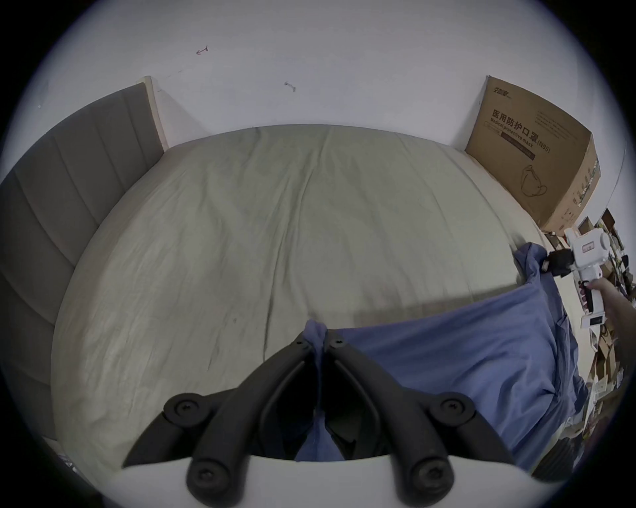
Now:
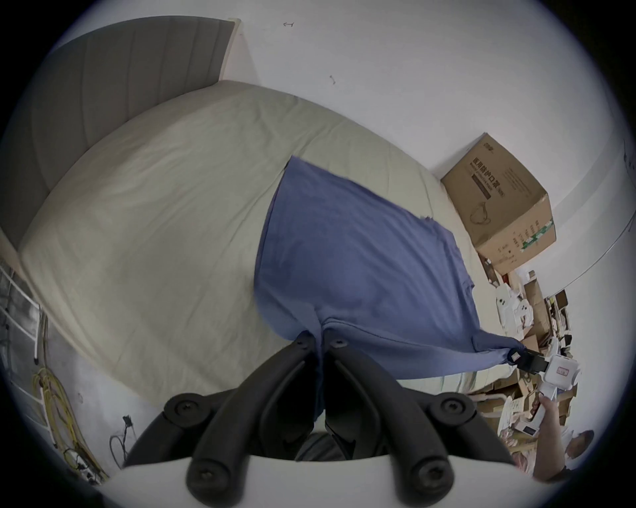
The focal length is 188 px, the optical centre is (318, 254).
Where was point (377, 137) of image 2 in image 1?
[379, 133]
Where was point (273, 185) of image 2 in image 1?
hidden
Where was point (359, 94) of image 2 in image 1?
[331, 89]
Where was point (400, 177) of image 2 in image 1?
[443, 183]
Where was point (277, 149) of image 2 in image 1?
[243, 264]
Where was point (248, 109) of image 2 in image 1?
[191, 186]
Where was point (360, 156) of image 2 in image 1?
[382, 182]
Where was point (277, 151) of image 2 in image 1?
[244, 270]
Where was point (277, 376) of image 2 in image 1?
on the gripper
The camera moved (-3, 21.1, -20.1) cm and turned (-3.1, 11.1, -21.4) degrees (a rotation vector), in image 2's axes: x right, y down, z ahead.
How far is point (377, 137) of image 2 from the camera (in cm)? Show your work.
Match in image 1: (379, 133)
Lens distortion: too large to triangulate
Depth by eye ≈ 84.9 cm
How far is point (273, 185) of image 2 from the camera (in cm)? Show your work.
Match in image 1: hidden, so can't triangulate
Depth by eye ≈ 33.2 cm
